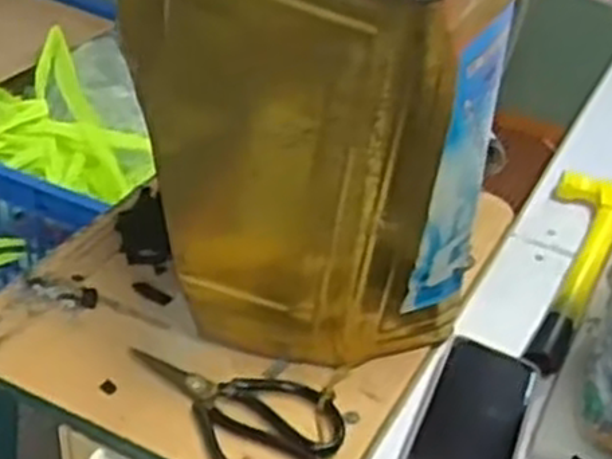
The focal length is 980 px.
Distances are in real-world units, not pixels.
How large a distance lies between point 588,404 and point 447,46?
0.951 ft

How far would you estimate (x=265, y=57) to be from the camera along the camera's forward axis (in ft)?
2.107

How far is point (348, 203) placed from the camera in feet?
2.245

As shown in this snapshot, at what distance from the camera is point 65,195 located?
136.1 centimetres

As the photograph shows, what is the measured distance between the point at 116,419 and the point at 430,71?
0.336 m

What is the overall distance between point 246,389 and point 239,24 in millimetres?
272

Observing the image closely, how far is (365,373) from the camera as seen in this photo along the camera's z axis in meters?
0.782

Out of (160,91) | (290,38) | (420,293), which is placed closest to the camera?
(290,38)

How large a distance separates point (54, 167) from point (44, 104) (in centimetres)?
14.8

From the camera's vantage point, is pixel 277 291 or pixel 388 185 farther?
pixel 277 291

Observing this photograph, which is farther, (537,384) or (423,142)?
(537,384)

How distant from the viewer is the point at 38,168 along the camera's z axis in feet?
4.847

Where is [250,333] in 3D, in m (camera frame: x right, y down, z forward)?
(-0.045, 0.083, 0.778)

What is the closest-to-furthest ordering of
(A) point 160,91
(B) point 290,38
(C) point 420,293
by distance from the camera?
(B) point 290,38
(A) point 160,91
(C) point 420,293

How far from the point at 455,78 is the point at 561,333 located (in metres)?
0.270

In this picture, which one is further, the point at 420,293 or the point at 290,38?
the point at 420,293

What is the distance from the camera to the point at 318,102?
0.637 meters

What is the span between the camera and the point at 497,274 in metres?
0.903

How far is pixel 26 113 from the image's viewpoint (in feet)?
5.108

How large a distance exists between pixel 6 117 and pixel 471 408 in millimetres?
1047

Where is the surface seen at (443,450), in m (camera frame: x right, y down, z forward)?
(0.099, 0.160, 0.711)

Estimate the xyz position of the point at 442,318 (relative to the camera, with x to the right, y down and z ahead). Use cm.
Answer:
(11.2, 7.3, 80.6)

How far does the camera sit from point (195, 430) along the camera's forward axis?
70.7cm
